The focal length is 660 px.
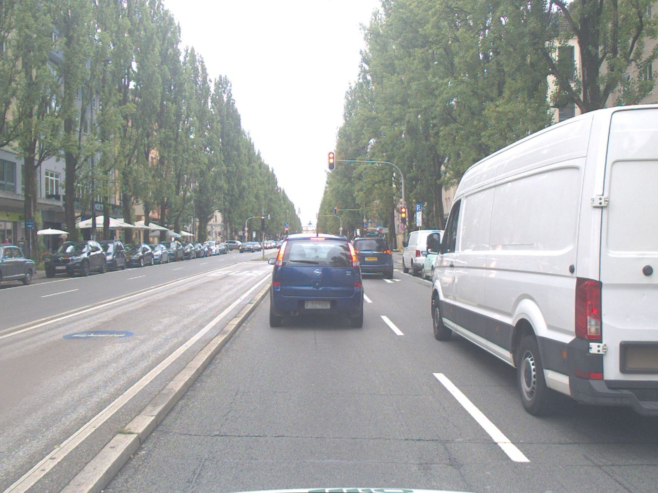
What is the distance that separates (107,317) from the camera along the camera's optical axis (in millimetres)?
11984

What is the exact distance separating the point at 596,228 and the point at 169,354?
5262 millimetres

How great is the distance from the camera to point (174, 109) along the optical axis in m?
68.1

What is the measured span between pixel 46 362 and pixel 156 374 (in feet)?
5.01

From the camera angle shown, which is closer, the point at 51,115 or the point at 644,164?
the point at 644,164

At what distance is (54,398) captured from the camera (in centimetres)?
591

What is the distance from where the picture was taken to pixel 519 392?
21.6ft

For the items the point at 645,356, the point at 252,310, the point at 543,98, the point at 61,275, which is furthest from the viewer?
the point at 61,275

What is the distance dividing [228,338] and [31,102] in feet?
91.5

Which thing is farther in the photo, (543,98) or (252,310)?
(543,98)

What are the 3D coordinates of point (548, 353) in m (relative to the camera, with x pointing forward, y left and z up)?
(5.62, -1.86, -0.87)

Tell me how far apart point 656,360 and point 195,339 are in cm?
628

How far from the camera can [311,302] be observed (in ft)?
37.2

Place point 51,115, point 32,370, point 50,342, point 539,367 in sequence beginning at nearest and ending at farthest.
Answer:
1. point 539,367
2. point 32,370
3. point 50,342
4. point 51,115

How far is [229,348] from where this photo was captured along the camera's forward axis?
9381mm

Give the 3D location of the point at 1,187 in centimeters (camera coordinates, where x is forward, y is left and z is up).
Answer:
(4658, 2308, 393)

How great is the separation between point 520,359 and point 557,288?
4.21 ft

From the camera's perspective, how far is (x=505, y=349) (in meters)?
6.91

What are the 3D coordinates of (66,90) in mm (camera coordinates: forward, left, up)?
(41095, 16328, 9211)

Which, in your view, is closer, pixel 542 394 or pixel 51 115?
pixel 542 394

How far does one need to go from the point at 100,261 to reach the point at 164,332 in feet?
82.5

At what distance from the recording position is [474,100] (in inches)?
1297

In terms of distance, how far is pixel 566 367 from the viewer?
17.3 feet
